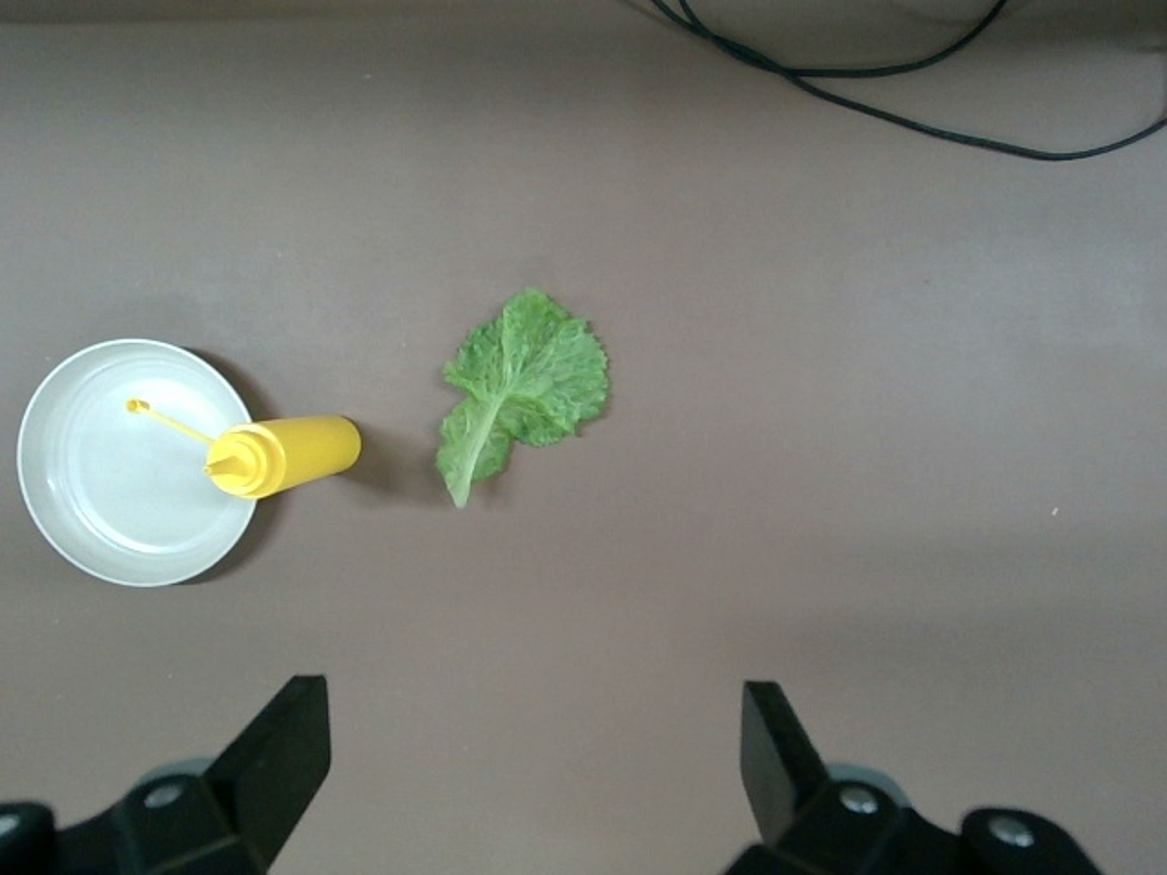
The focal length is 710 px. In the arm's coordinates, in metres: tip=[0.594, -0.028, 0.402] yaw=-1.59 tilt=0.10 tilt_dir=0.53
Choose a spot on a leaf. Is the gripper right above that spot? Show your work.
Leaf: pixel (524, 387)
Spot straight below the gripper: (596, 498)
Error right in the picture ≈ -0.054 m
Error up in the picture ≈ 0.089 m
Picture right, in the arm's axes = (cos(yaw), sin(yaw)) = (cos(-1.59), sin(-1.59)) = (-0.019, -1.000)
Picture up, in the arm's axes = (-sin(yaw), cos(yaw)) = (1.000, -0.019)
Move = error right × picture right + error up × picture up = -0.054 × (-0.019, -1.000) + 0.089 × (1.000, -0.019) = (0.090, 0.052) m
Target = tip + move = (0.594, -0.028) + (0.090, 0.052) = (0.684, 0.024) m
Length of the move = √(0.090² + 0.052²) = 0.104 m
Lined up (within 0.02 m)? 0.104 ≥ 0.02, so no
